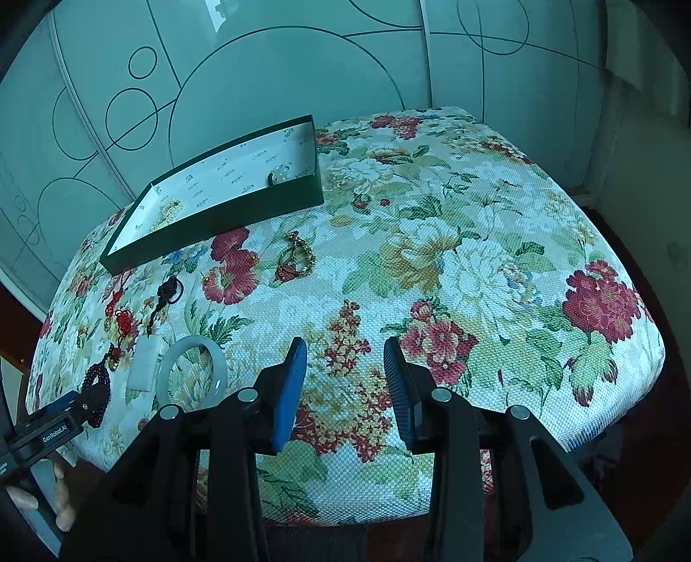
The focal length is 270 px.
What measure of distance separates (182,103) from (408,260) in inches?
20.46

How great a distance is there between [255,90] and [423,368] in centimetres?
51.6

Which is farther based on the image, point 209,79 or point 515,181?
point 209,79

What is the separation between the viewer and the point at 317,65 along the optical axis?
1.185 feet

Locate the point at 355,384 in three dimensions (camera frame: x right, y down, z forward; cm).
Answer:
(0.6, 6.2, 14.7)

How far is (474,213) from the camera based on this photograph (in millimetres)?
216

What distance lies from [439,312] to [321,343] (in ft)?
0.260

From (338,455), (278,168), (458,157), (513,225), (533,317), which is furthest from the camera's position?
(278,168)

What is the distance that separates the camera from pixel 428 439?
0.063m

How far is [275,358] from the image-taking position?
0.167 metres

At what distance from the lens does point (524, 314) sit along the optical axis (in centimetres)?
15.1

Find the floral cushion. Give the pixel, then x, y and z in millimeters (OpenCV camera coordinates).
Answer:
(497, 260), at (116, -15, 182)

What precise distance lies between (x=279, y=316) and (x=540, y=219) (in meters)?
0.246

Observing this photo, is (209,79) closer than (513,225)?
No

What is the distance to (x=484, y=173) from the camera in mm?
252

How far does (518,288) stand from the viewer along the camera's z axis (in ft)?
0.536

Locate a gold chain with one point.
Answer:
(298, 260)

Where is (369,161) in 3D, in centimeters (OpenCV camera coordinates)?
(2.8, -14.1, 29.8)

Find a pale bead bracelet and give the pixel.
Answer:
(281, 173)

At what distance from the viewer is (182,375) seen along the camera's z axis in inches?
6.68
